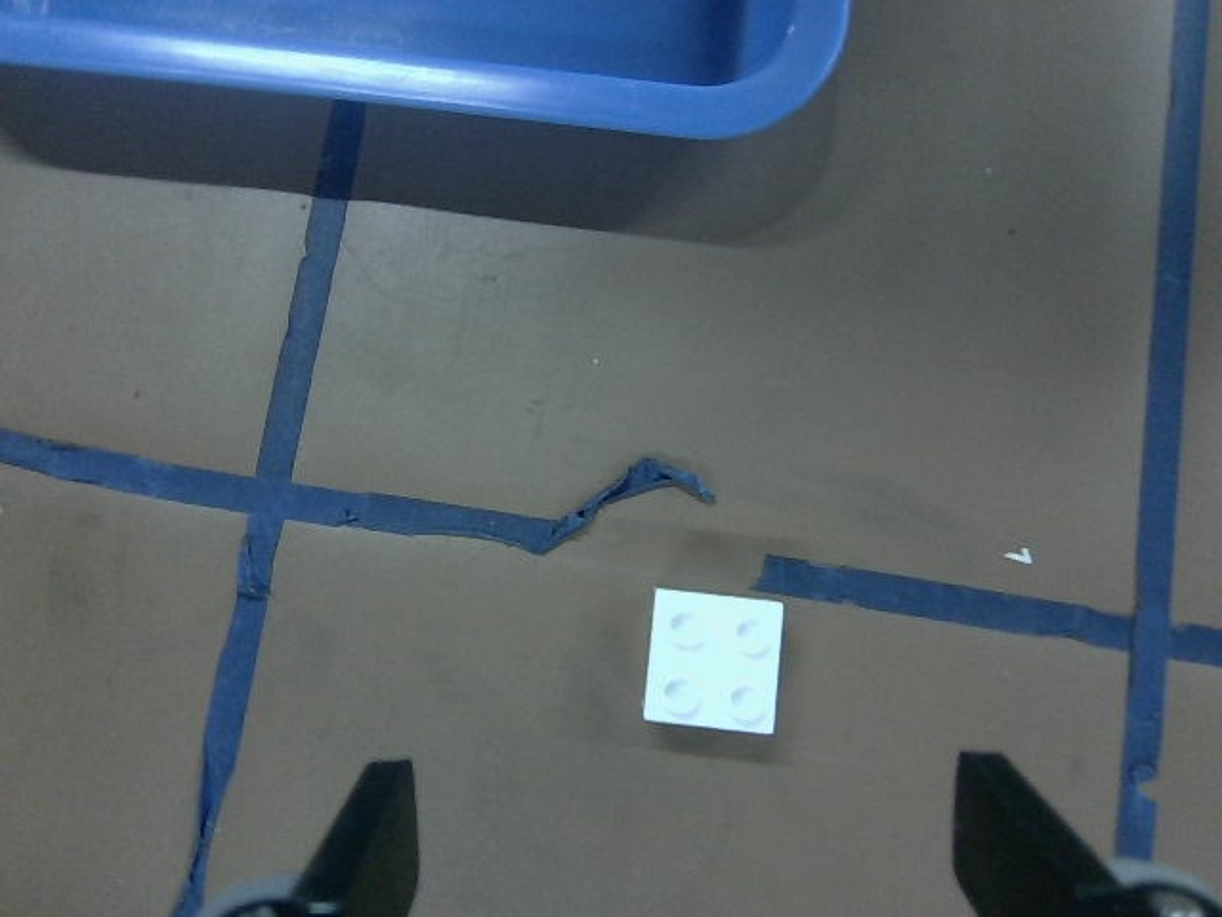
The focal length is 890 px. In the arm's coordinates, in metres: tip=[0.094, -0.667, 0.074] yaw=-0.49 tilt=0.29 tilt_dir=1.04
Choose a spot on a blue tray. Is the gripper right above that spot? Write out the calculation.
Blue tray: at (680, 67)
Spot straight below the gripper: (659, 727)
Error right in the image ≈ 0.012 m
Error up in the image ≈ 0.184 m
Image right, in the arm's axes = (cos(yaw), sin(yaw)) = (cos(-0.49), sin(-0.49)) = (0.882, -0.471)
Image up, in the arm's axes = (-sin(yaw), cos(yaw)) = (0.471, 0.882)
Move = error right × image right + error up × image up = 0.012 × (0.882, -0.471) + 0.184 × (0.471, 0.882) = (0.097, 0.157) m
Goal = tip + move = (0.094, -0.667) + (0.097, 0.157) = (0.191, -0.510) m
Length of the move = √(0.097² + 0.157²) = 0.185 m
Lined up (within 0.02 m)? 0.185 ≥ 0.02, so no
